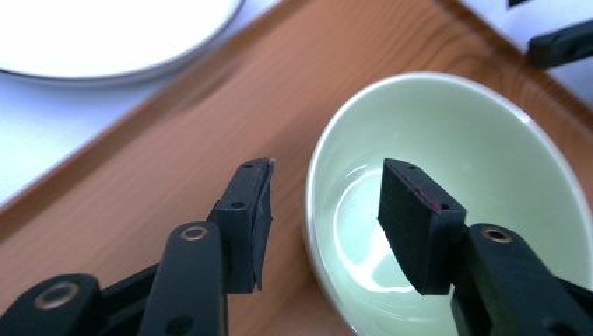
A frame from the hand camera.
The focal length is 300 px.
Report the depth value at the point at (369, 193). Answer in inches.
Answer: ~7.0 inches
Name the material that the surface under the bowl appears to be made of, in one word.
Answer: Wood
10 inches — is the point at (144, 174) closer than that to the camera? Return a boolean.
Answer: true
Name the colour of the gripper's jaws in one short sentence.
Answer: The gripper's jaws are black.
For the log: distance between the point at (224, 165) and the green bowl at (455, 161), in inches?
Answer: ~4.9 inches
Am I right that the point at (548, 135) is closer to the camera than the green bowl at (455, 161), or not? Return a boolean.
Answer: false
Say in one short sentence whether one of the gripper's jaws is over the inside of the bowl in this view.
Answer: Yes, one of the jaws is over the inside of the bowl.
